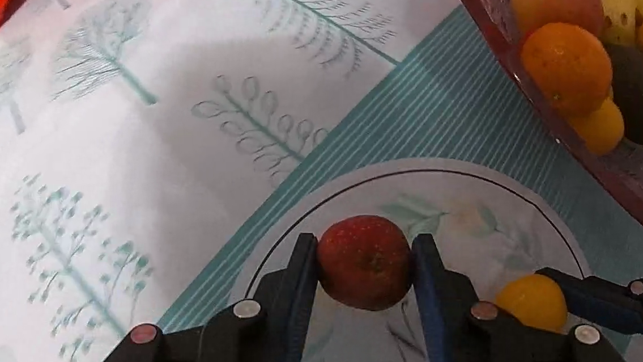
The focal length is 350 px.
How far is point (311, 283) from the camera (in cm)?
10.1
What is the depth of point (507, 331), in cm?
6.9
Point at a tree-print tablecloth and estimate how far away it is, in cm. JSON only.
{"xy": [147, 43], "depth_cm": 18.6}
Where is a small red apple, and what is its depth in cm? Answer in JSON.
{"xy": [365, 263], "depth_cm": 10.3}
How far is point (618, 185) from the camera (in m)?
0.11
